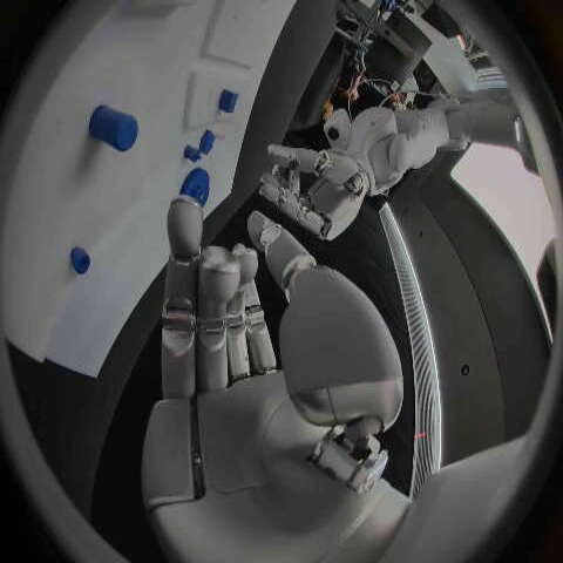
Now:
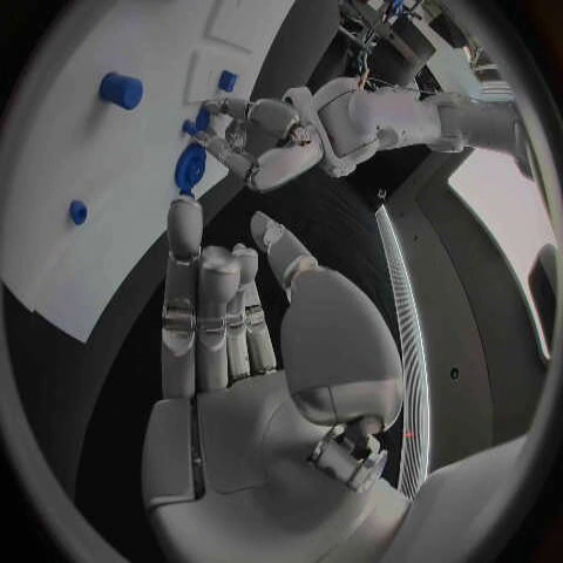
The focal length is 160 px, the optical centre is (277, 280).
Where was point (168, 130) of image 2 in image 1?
[169, 158]
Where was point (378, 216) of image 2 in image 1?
[382, 214]
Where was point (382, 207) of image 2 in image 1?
[386, 204]
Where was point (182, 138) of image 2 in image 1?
[184, 165]
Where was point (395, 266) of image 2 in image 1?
[402, 265]
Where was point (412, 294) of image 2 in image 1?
[420, 293]
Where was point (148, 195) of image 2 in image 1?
[153, 226]
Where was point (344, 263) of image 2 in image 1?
[351, 266]
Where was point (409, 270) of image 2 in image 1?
[416, 268]
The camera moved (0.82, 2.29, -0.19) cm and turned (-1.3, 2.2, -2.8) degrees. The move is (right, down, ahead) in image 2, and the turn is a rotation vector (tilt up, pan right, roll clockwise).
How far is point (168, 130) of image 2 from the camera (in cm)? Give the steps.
In image 1: (169, 158)
Lens distortion: too large to triangulate
Depth ≈ 12.8 cm
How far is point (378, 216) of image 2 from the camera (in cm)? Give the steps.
In image 1: (382, 214)
Lens distortion: too large to triangulate
Depth ≈ 226.3 cm
